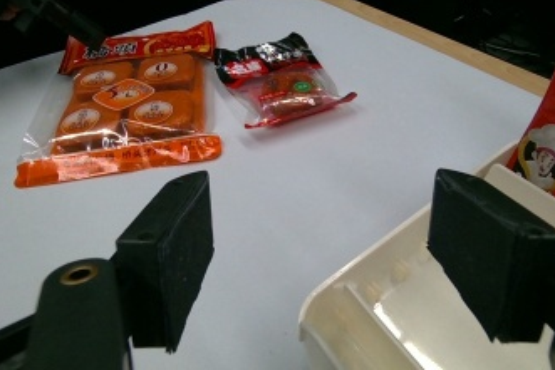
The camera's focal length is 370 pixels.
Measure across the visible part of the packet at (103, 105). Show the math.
True span ~ 17.4 cm
Endpoints: (38, 113), (208, 94)
Span in pixels = sqrt((208 - 38)**2 + (113 - 94)**2) = 171 px
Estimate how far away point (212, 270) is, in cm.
25.3
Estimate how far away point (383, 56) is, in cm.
44.5
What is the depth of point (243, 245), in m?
0.267
